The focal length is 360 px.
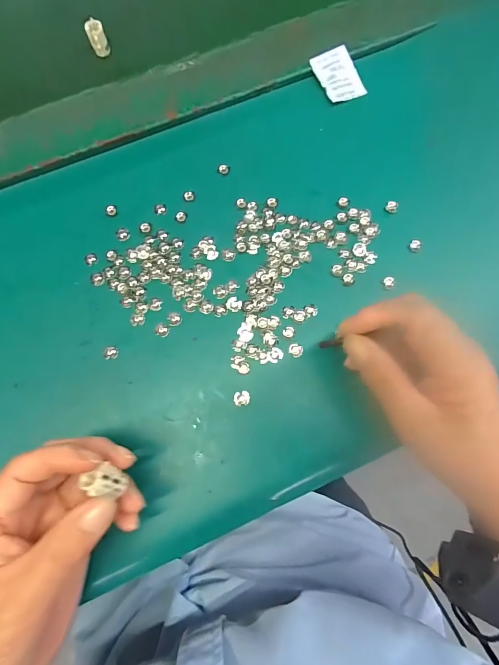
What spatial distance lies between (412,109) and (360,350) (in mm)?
247

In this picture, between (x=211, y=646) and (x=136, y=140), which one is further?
(x=136, y=140)

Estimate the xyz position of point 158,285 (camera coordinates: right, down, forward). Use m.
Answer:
(-0.069, -0.036, 0.276)

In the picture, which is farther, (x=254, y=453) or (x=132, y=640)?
(x=132, y=640)

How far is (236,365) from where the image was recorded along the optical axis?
259mm

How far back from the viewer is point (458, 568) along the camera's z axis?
0.688ft

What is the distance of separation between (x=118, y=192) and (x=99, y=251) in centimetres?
5.2

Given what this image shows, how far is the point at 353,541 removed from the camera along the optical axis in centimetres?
38.9

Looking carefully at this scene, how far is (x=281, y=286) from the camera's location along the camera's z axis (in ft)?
0.901

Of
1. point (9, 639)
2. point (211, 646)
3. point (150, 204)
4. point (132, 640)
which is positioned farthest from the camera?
point (132, 640)

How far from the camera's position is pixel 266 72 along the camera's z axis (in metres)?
0.312

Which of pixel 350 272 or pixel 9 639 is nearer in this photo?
pixel 9 639

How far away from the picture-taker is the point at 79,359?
10.22 inches

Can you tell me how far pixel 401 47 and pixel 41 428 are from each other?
0.426 meters

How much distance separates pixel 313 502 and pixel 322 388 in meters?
0.257

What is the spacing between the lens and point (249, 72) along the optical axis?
311 millimetres

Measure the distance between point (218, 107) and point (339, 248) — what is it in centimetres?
16.0

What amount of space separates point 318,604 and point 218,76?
1.327 feet

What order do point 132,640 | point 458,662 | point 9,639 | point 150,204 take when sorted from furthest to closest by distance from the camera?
point 132,640 → point 150,204 → point 458,662 → point 9,639

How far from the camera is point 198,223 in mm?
286

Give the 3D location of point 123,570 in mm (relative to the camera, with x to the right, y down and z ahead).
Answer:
(-80, 151, 231)

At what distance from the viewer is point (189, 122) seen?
30.3cm

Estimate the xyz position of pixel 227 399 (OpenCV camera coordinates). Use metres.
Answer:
(-0.015, 0.047, 0.254)
